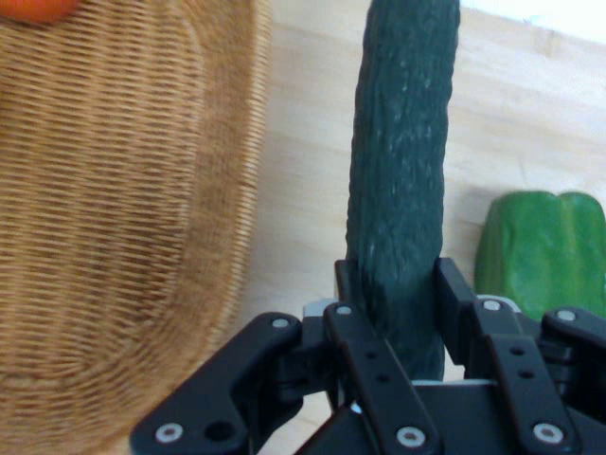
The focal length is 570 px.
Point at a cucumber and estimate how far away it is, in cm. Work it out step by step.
Pixel: (404, 85)
Opposite edges: (350, 185), (443, 190)
Apparent size = sqrt((443 - 350)^2 + (190 - 185)^2) = 93 px
True size ≈ 3.0 cm
Depth = focal length * true size / apparent size = 570 * 3.0 / 93 = 18.4 cm
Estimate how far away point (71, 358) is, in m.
0.31
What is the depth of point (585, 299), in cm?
26.9
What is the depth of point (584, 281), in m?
0.27
